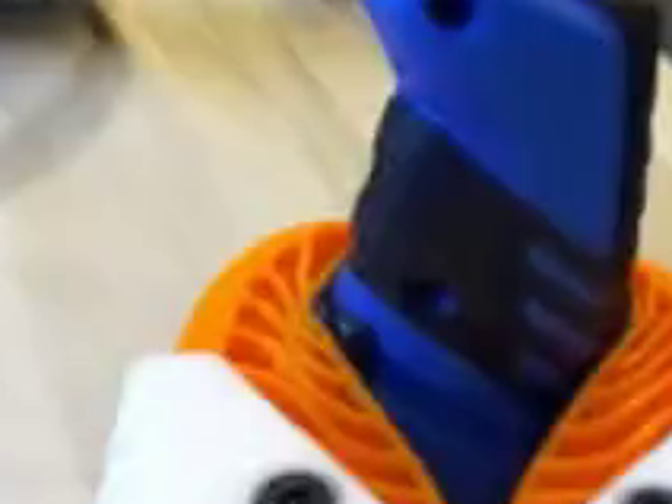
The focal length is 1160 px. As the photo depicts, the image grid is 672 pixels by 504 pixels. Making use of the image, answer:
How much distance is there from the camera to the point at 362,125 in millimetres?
750

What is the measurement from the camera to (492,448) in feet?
0.520

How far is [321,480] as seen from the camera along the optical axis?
119 mm

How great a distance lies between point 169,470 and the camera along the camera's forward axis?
0.121m

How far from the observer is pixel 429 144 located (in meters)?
0.152

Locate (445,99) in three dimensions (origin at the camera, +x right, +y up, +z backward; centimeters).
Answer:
(1.4, 2.0, -15.0)

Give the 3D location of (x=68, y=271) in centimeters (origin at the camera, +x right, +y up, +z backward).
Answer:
(-13.6, -0.9, -61.8)

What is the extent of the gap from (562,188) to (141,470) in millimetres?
63

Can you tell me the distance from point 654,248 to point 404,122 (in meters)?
0.552

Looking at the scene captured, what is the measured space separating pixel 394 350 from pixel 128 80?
635 mm

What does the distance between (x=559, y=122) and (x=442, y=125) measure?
0.016 metres

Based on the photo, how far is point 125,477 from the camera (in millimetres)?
121

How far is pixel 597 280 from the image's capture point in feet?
0.488

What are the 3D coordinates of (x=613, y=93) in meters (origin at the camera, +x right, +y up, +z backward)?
(0.035, 0.020, -0.142)

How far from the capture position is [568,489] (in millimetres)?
127

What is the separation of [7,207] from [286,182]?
0.508 feet

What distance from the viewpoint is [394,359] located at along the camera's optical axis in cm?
15.9

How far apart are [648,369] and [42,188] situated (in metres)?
0.569
